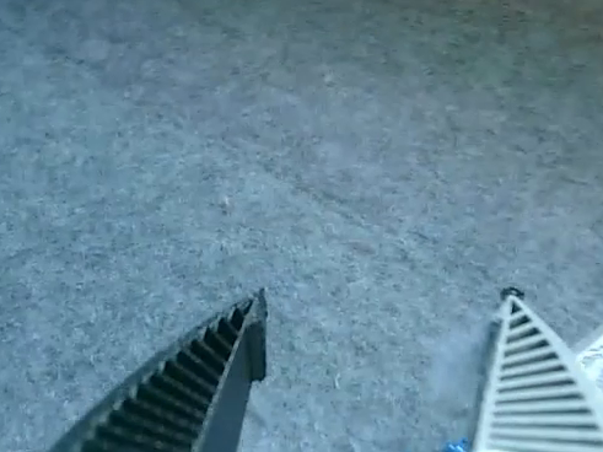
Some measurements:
Checking: how far is the point at (276, 100) from my camera right now? Roughly is fine.
35cm.

Checking: how far is the point at (71, 107) from my camera right now? Roughly is fine.
34cm.

Checking: how far is the point at (354, 23) from my camera right now? Roughly is fine.
40cm.

